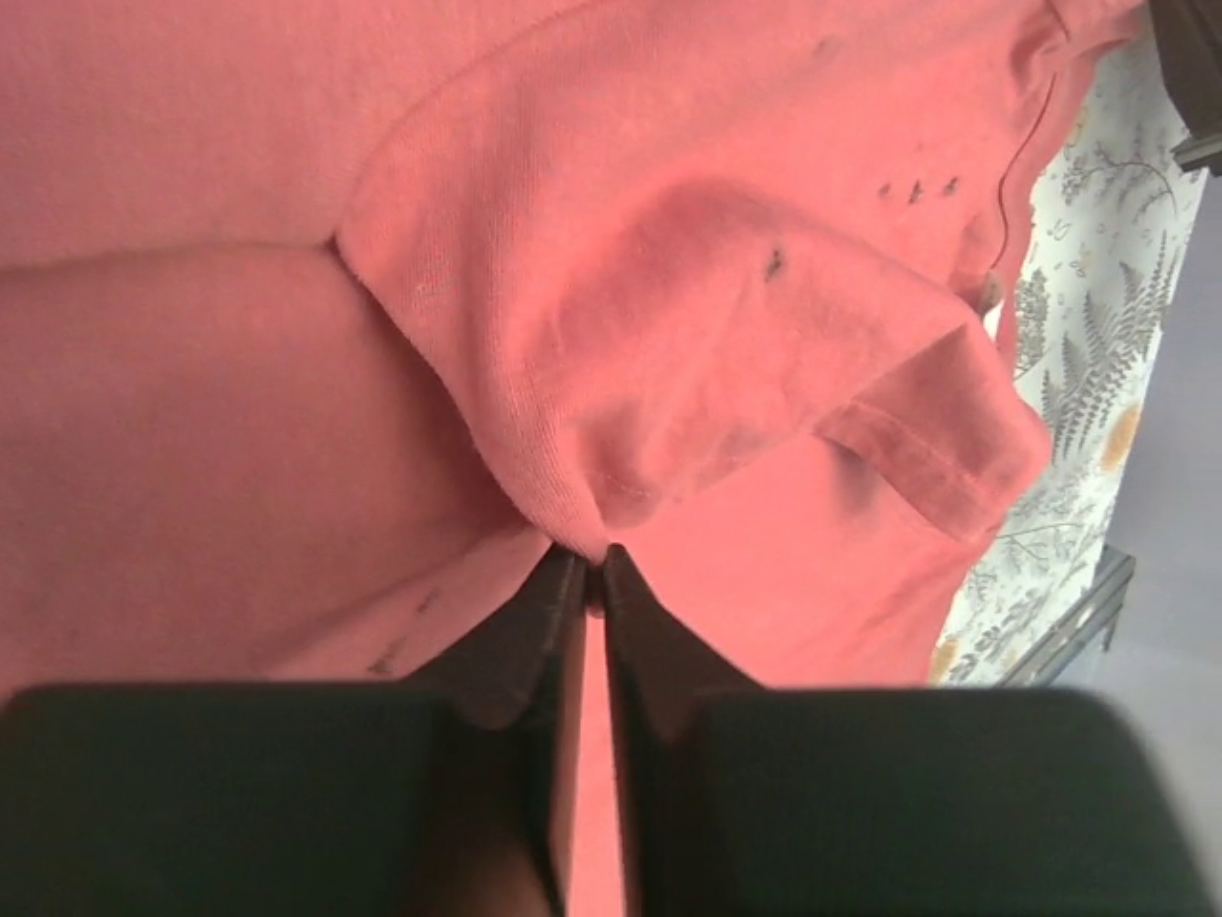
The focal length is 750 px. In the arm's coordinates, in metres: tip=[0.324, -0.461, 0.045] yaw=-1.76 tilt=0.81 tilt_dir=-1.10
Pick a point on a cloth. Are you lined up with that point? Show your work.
Cloth: pixel (676, 342)
Spot straight below the gripper: (527, 517)
Gap right in the image ≈ 0.019 m
Gap up in the image ≈ 0.041 m
Image right, in the arm's axes = (cos(yaw), sin(yaw)) = (cos(-1.76), sin(-1.76)) = (-0.188, -0.982)
Image up, in the arm's axes = (-sin(yaw), cos(yaw)) = (0.982, -0.188)
Move = gap right · image right + gap up · image up = 0.019 · (-0.188, -0.982) + 0.041 · (0.982, -0.188) = (0.037, -0.026) m
Target = tip + move = (0.324, -0.461) + (0.037, -0.026) = (0.361, -0.487) m
Length of the move = √(0.037² + (-0.026)²) = 0.045 m
Lined up (within 0.02 m)? 0.045 ≥ 0.02, so no
